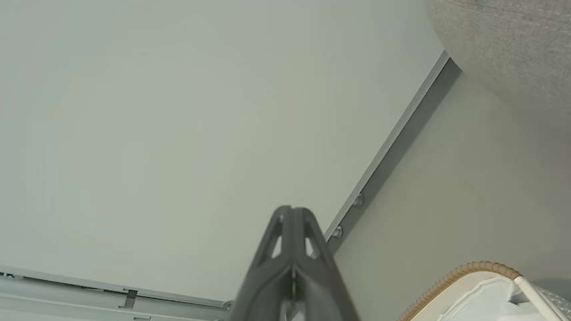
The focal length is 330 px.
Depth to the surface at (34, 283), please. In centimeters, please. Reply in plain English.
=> Relative to the camera, the surface at (34, 283) sits at a depth of 71.3 cm.
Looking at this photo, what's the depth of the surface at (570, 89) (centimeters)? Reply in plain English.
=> Measured from the camera, the surface at (570, 89) is 20.0 cm away.
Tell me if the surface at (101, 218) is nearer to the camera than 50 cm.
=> no
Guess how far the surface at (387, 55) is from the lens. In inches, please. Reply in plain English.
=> The surface at (387, 55) has a depth from the camera of 24.9 in.
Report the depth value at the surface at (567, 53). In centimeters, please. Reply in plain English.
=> Seen from the camera, the surface at (567, 53) lies at a depth of 18.9 cm.
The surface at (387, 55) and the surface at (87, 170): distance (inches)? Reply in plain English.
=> In the real scene, the surface at (387, 55) and the surface at (87, 170) are separated by 24.4 in, point to point.
